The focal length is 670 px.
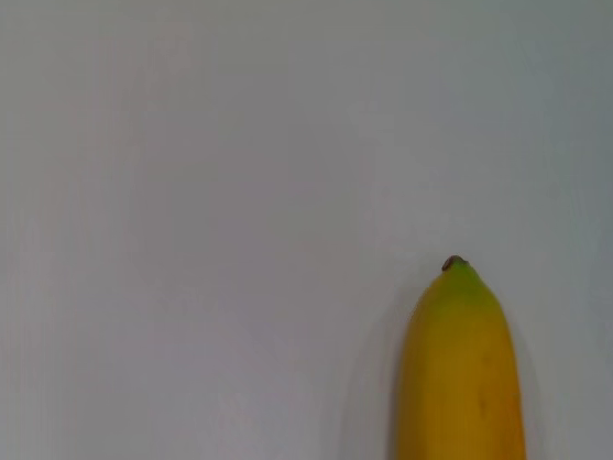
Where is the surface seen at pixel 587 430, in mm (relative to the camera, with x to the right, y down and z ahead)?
(96, 69, 234)

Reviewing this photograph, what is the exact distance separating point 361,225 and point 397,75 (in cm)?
8.5

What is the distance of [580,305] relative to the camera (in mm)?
260

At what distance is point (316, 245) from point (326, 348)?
0.043 metres

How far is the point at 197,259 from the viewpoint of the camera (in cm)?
26.0

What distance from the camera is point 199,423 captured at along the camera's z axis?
23.1 cm

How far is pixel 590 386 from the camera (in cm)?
24.3

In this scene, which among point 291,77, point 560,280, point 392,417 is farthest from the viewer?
point 291,77

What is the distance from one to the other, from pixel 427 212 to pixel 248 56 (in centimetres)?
11.5

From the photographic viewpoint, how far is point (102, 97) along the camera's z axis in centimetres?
30.2

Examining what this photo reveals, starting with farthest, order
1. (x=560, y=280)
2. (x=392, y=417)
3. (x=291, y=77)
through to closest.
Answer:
(x=291, y=77) > (x=560, y=280) > (x=392, y=417)

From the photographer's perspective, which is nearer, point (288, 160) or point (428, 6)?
point (288, 160)

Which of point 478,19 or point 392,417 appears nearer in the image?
point 392,417

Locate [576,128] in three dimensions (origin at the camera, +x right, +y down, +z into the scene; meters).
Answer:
(0.119, -0.045, 0.306)

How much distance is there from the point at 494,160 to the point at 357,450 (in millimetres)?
139

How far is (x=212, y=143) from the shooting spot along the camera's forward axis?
0.290 meters

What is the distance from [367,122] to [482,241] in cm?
7.4

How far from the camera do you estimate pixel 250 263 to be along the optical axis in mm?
260

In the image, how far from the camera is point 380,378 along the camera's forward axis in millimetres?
240

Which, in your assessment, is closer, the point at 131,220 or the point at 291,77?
the point at 131,220

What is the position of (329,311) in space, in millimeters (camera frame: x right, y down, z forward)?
(9, 31, 251)

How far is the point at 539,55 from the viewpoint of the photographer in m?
0.328

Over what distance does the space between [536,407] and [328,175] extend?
0.393 feet
